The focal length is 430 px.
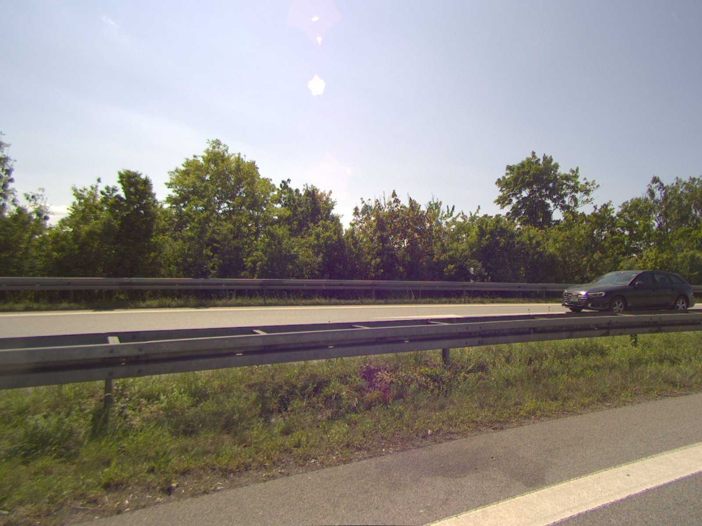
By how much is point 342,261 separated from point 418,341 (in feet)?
41.0

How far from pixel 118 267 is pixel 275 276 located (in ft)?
16.7

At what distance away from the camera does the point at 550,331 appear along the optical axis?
20.4 ft

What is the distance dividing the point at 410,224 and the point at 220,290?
30.1 ft

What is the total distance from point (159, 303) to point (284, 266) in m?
5.66

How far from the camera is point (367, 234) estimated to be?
67.0ft

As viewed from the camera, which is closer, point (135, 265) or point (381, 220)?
point (135, 265)

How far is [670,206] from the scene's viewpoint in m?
34.2

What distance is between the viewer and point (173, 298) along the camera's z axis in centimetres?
1292

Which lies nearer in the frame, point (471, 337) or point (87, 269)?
point (471, 337)

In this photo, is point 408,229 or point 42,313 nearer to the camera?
point 42,313

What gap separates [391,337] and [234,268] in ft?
40.9

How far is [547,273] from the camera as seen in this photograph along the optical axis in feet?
68.8

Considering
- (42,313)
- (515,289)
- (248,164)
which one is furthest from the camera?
(248,164)

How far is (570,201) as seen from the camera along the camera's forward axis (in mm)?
29703

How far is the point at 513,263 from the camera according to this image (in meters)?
19.9

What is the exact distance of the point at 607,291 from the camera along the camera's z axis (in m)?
13.5

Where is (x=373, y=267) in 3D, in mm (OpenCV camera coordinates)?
(1006, 198, 18935)

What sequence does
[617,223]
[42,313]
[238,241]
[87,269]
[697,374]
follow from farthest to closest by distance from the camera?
[617,223], [238,241], [87,269], [42,313], [697,374]

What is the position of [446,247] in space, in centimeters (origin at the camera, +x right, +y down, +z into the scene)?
(453, -68, 2021)

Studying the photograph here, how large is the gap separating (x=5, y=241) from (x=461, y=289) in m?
15.4

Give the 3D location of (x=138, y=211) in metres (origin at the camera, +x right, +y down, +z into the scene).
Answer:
(-7.09, -1.66, 14.76)

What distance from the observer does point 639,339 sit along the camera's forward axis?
7599 mm
